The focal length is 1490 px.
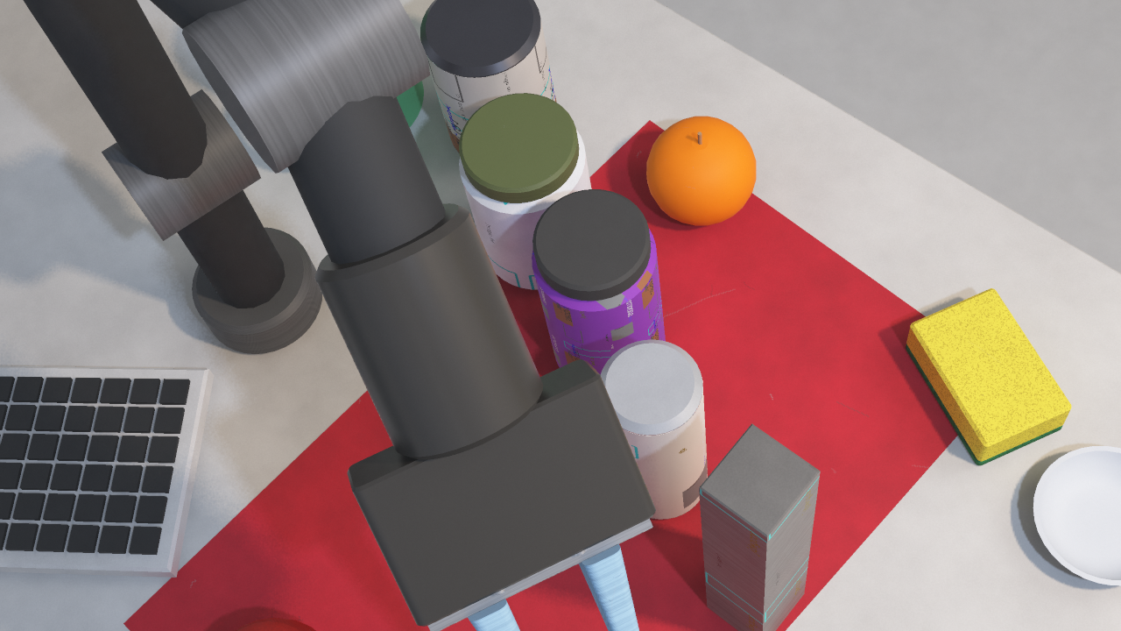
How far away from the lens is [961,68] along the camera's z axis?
2028mm

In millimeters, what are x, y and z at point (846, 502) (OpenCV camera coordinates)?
(163, 107, 850)

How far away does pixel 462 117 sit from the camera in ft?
3.053

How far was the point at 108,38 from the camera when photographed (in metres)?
0.681

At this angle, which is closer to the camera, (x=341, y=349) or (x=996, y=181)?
(x=341, y=349)

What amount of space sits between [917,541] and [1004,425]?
0.081m

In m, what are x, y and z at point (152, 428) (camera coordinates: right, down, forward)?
(-0.248, 0.068, 0.904)

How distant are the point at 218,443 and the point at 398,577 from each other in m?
0.390

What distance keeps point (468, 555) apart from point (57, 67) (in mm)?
657

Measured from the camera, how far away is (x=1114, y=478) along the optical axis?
0.834 meters

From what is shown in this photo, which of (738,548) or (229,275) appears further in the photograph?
(229,275)

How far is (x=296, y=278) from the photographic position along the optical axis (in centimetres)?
91.8

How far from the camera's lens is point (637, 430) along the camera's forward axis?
743 millimetres

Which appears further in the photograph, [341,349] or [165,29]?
[165,29]

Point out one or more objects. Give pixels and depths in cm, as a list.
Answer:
- sponge (987, 377): 84.2 cm

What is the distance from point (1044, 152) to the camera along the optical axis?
195.4cm

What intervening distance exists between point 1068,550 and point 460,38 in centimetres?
45.6

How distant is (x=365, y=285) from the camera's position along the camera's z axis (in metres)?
0.511
